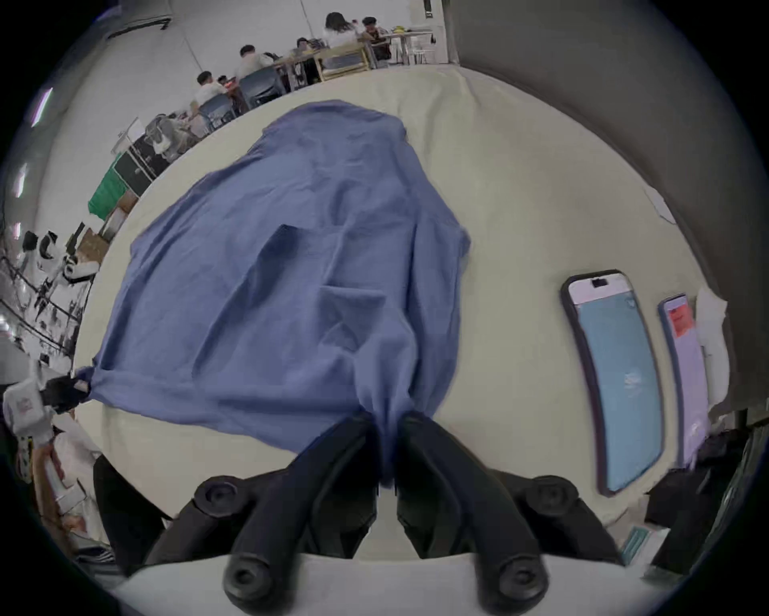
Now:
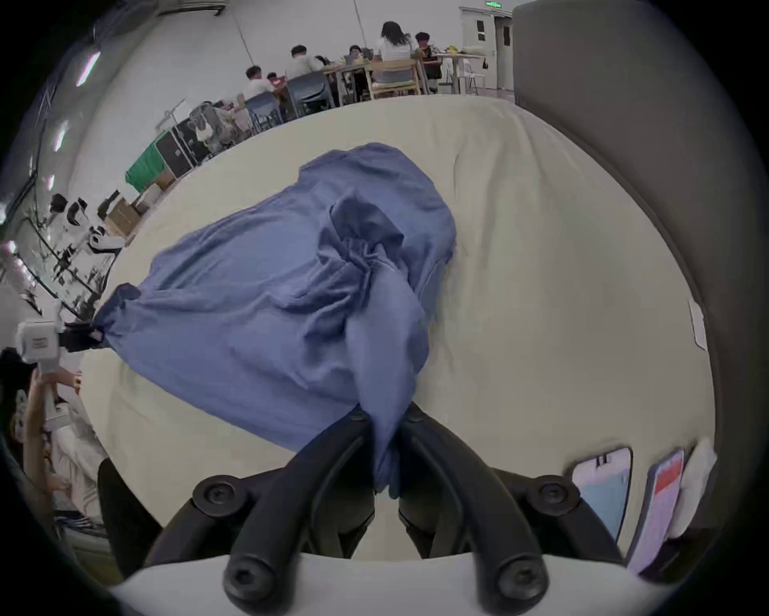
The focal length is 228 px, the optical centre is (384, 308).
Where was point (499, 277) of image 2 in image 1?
[441, 163]
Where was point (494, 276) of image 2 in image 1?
[436, 162]
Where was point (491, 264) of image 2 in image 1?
[432, 156]
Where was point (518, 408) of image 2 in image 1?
[481, 246]
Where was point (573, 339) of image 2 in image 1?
[522, 196]
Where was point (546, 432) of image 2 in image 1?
[520, 266]
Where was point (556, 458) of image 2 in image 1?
[542, 292]
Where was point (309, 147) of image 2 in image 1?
[266, 123]
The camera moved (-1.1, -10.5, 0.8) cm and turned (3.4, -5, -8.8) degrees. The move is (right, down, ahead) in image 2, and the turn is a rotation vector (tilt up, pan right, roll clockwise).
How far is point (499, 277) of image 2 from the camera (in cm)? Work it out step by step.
In image 1: (441, 163)
Lens distortion: too large to triangulate
Depth ≈ 21.0 cm
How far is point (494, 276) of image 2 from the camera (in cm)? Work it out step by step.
In image 1: (436, 162)
Lens distortion: too large to triangulate
Depth ≈ 21.2 cm
